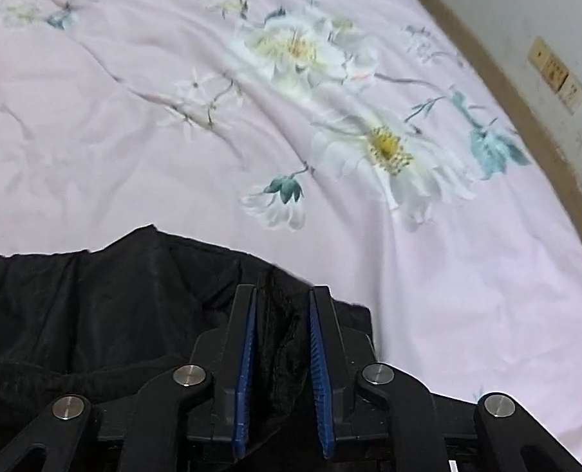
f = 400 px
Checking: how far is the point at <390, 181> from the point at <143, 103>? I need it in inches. 11.3
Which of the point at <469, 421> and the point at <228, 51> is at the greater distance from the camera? point at <228, 51>
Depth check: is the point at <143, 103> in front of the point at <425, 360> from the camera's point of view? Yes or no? No.
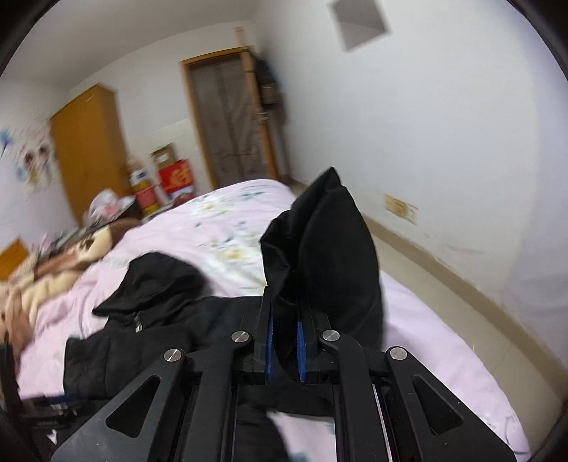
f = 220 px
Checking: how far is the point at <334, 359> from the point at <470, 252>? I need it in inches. 36.9
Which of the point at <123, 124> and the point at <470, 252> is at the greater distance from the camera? point at <123, 124>
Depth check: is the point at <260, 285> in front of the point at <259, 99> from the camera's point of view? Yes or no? Yes.
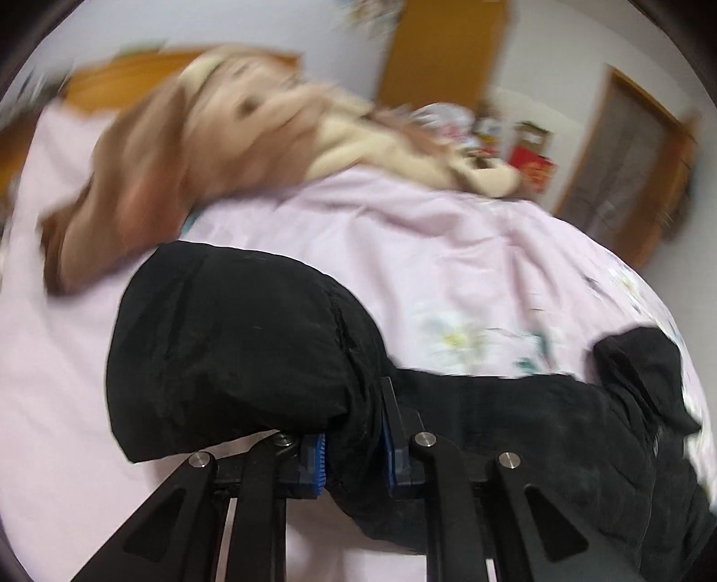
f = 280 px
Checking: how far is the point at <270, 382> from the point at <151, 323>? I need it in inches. 2.6
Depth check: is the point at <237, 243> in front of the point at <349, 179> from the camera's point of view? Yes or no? Yes.
